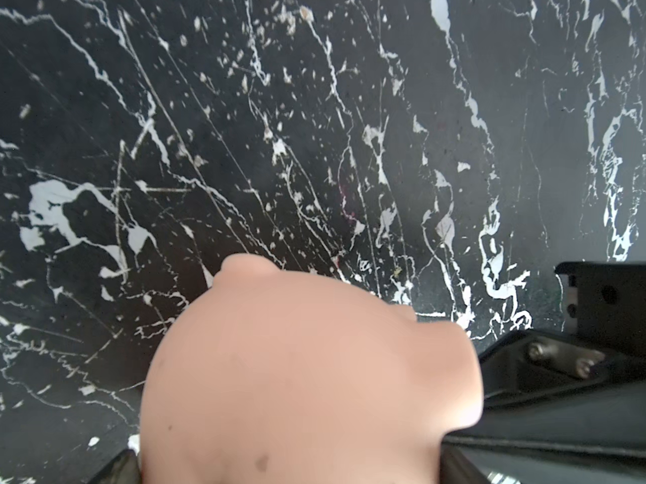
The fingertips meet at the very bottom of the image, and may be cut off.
What is the Euclidean distance from the gripper fingertips to the pale pink piggy bank at 306,395?
A) 2.7 centimeters
B) 5.6 centimeters

A) 2.7 centimeters

